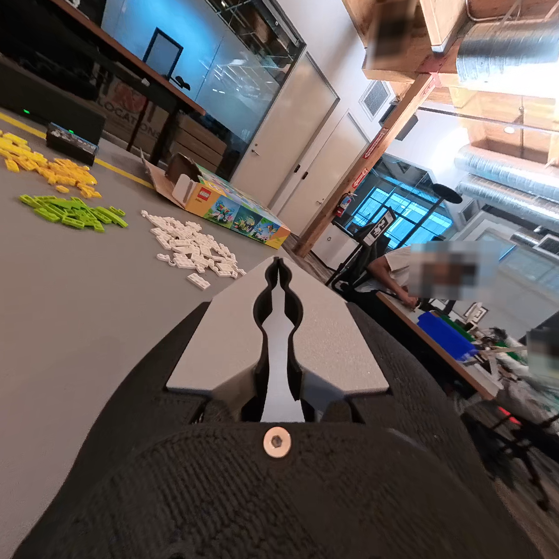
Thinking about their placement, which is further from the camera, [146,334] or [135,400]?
[146,334]

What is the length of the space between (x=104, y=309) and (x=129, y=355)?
0.144 feet

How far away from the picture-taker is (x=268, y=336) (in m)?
0.278

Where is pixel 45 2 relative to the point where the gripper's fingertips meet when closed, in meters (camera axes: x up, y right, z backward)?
(1.196, -1.020, -0.871)

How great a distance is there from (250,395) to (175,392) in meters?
0.022

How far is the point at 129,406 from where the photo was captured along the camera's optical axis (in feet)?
0.199

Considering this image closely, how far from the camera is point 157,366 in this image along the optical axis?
0.071 meters

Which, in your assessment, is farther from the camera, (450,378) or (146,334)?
(450,378)

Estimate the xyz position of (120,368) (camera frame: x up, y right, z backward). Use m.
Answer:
(-0.056, -0.101, -0.149)

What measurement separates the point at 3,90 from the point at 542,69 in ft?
10.308

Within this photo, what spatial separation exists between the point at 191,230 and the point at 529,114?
5098 mm

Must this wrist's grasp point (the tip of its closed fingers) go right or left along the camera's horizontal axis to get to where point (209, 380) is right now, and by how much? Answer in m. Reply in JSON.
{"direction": "left", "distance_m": 0.020}

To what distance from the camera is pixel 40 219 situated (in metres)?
0.208

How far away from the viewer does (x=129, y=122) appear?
3047mm

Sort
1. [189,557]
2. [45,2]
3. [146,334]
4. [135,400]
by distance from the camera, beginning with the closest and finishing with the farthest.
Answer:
[189,557], [135,400], [146,334], [45,2]

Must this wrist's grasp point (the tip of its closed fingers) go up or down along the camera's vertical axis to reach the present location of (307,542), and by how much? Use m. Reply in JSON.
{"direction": "down", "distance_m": 0.056}

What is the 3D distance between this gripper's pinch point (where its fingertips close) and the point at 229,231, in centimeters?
37.6

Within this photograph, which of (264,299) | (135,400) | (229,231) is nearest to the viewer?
(135,400)

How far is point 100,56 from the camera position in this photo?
3.701ft

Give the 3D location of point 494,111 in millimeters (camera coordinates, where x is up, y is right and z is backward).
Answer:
(2572, 3304, -3599)

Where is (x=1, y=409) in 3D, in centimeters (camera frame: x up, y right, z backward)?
(-5.8, -12.4, -10.5)

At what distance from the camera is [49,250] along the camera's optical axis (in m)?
0.188

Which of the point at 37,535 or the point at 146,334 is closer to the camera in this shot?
the point at 37,535

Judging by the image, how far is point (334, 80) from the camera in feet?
12.190

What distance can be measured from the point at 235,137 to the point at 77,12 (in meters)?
2.877

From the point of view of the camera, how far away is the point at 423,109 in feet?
12.802

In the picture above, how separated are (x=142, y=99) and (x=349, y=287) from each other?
11.393ft
